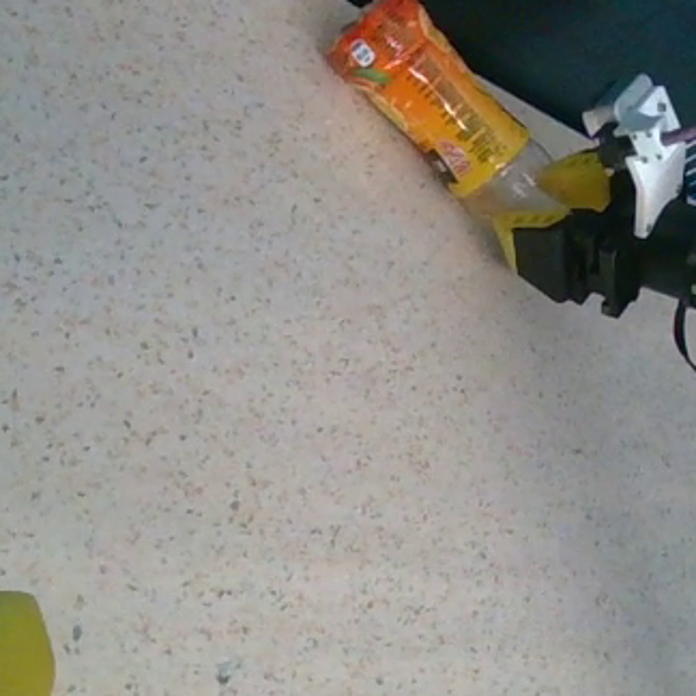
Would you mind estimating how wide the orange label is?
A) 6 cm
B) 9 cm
A)
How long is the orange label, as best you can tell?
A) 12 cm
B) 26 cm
A)
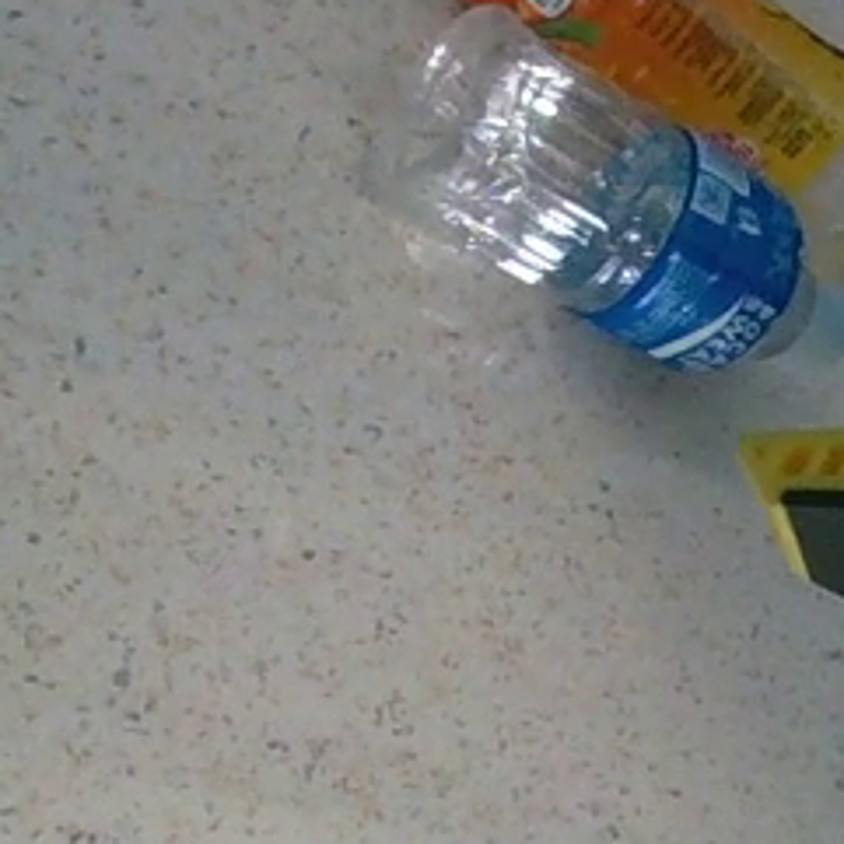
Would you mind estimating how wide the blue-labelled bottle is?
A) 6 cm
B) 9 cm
A)
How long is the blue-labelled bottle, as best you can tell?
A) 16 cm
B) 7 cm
A)
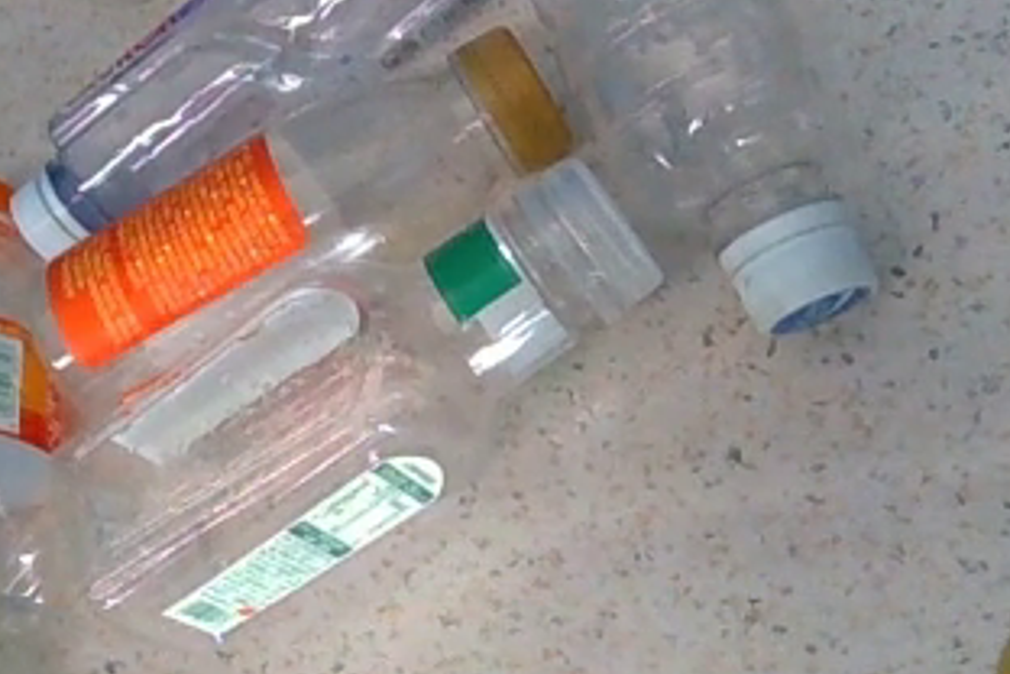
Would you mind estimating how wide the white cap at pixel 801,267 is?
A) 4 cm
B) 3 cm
B)
